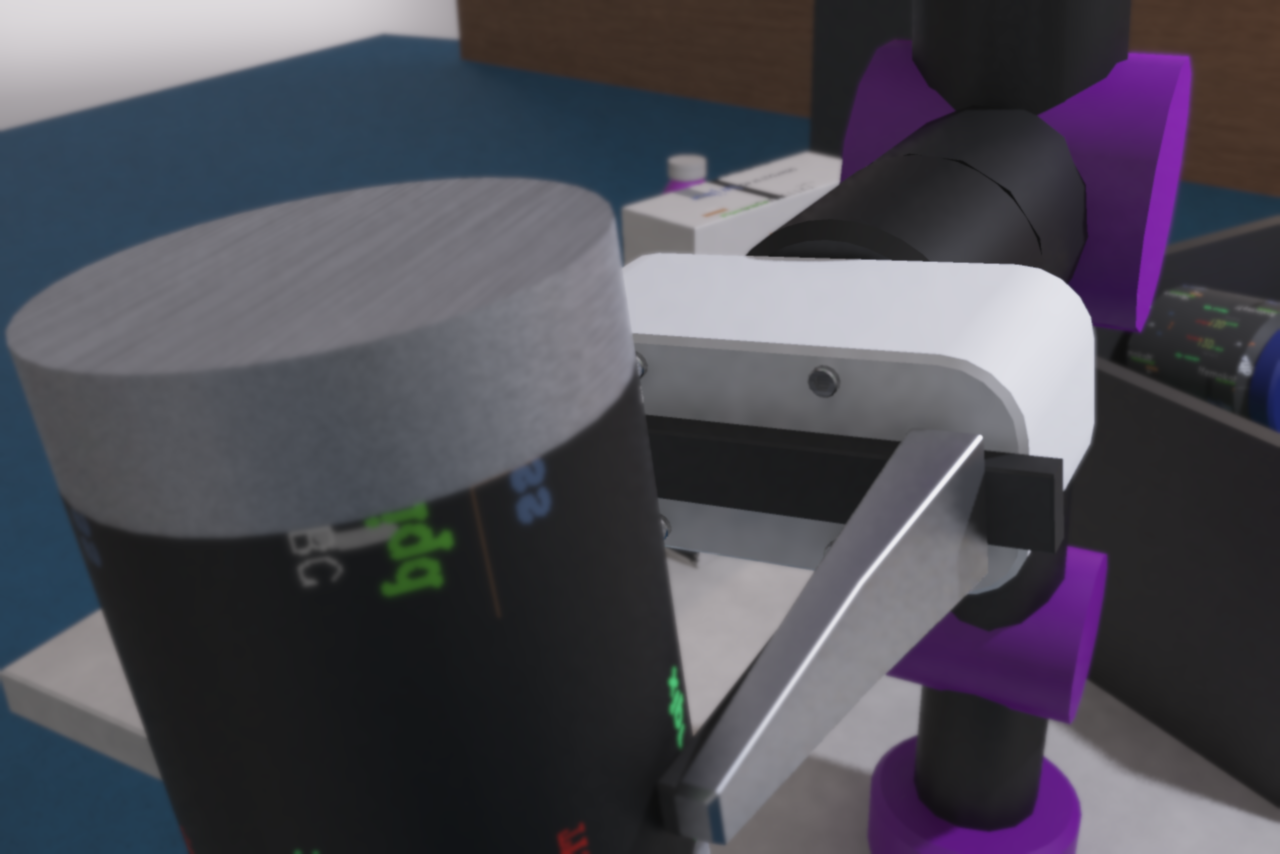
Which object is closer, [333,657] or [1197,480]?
[333,657]

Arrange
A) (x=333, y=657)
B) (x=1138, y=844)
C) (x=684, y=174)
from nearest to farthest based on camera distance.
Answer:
(x=333, y=657) < (x=1138, y=844) < (x=684, y=174)

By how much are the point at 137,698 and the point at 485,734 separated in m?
0.04

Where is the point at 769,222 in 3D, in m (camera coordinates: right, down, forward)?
(0.073, -0.115, 0.739)

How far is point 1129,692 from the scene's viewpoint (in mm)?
662

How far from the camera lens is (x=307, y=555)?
11.0cm

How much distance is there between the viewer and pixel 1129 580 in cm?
64.4

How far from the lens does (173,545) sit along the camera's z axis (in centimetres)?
11.2

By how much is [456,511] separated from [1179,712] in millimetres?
607

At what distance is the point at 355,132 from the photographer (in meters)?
4.79

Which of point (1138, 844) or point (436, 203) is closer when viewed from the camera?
point (436, 203)

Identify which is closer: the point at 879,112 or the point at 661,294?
the point at 661,294

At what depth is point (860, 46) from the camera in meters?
2.49

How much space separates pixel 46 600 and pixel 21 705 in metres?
1.46

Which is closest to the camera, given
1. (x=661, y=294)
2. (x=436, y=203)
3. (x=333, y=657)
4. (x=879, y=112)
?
(x=333, y=657)

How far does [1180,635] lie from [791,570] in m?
0.23

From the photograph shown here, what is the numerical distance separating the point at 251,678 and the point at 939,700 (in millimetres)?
449

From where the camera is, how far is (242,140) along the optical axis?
185.92 inches

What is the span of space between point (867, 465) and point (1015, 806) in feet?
1.29

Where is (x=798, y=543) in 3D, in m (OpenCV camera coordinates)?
(0.026, 0.019, 0.216)

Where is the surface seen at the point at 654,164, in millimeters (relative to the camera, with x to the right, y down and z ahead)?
(47, -856, 4281)

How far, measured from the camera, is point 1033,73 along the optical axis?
0.30 m

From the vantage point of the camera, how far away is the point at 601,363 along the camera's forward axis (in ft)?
0.40
